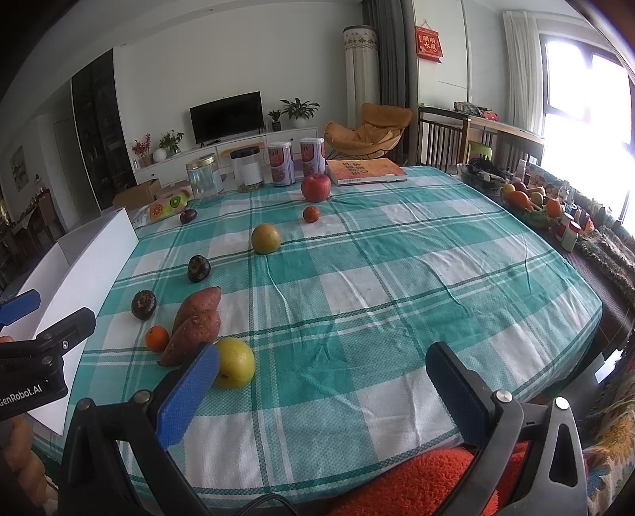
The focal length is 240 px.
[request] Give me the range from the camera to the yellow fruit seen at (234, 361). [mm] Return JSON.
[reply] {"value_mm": 199}
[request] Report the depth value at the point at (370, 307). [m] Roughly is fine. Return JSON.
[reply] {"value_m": 0.29}
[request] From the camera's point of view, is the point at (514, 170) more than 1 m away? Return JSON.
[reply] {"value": true}
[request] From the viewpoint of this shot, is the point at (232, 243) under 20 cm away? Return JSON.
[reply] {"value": false}
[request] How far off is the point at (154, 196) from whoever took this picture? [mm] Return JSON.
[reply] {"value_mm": 2259}
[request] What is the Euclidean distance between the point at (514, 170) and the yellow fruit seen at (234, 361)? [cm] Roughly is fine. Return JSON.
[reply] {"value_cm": 352}
